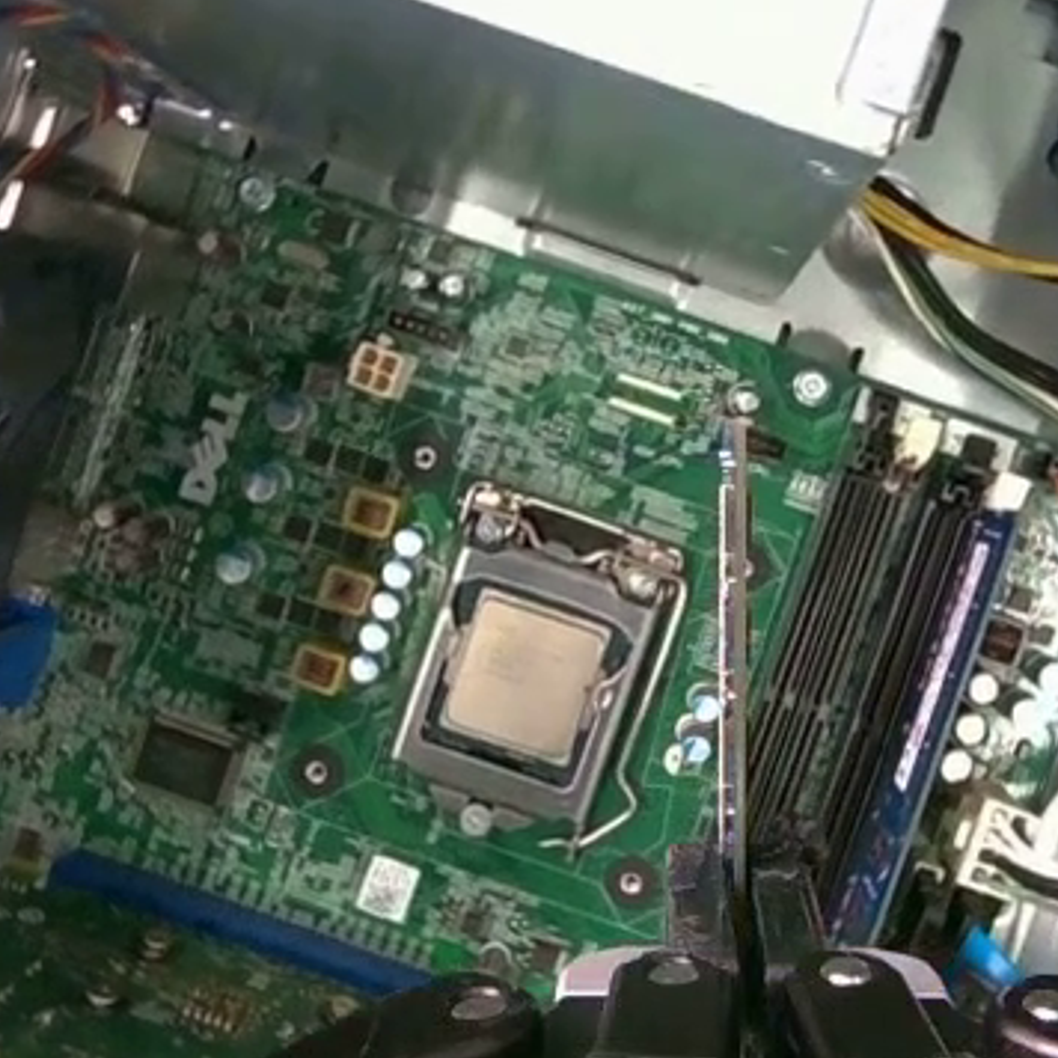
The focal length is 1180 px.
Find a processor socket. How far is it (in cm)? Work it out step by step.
Position in the image: (560, 616)
Endpoints: (490, 807), (587, 517)
Size in pixels = √((587 − 490)² + (807 − 517)²) = 306 px
Actual size ≈ 6.8 cm
Distance from the camera = focal length × actual size / size in pixels = 1180 × 6.8 / 306 = 26.2 cm
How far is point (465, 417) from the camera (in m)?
0.266
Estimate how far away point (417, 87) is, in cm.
16.8
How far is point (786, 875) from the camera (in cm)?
13.6
